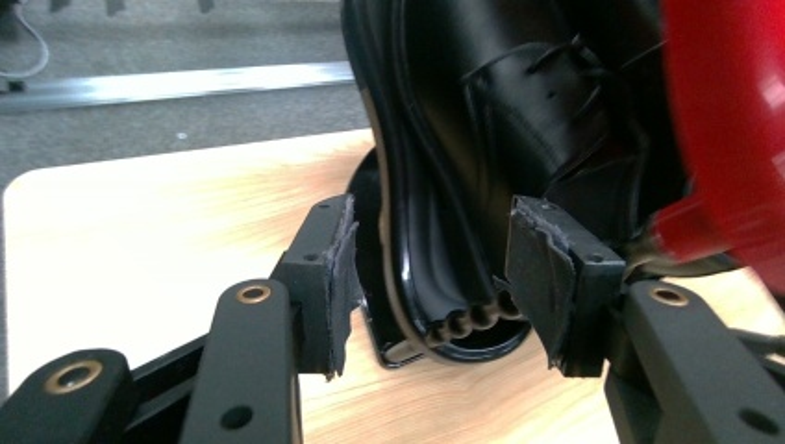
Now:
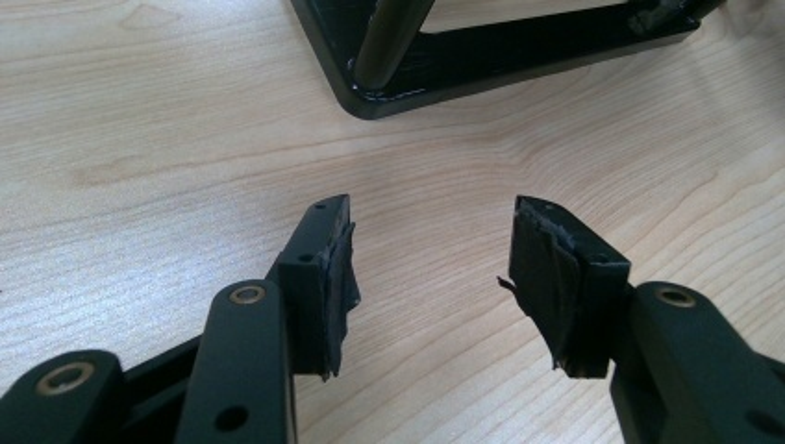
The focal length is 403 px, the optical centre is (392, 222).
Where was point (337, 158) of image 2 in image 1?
[373, 392]
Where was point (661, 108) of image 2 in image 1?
hidden
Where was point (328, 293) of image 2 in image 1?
on the gripper
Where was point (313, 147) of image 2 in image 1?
[362, 387]
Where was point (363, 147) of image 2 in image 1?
[385, 385]
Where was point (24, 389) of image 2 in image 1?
on the gripper
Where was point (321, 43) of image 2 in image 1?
[370, 333]
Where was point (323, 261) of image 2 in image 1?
on the gripper
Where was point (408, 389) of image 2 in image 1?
out of view
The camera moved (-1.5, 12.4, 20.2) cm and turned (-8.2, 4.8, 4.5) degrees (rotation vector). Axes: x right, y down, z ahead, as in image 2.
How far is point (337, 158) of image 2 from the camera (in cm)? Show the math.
Match in image 1: (373, 392)
Lens distortion: small
Corrected for the turn = (373, 392) rotated by (8.2, -4.8, -4.5) degrees = (351, 331)
Shift in y = 331 - 158 = 173 px
Pixels from centre = 331 - 222 = 109 px
Depth = (focal length * move down - pixels from centre * move ahead) / shift = (403 * 12.4 - 109 * 20.2) / 173 = (4997.2 - 2201.8) / 173 = 2795.4 / 173 = 16.2 cm
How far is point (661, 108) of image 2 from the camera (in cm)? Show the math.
Match in image 1: hidden, so can't triangulate
Depth by eye ≈ 24.5 cm
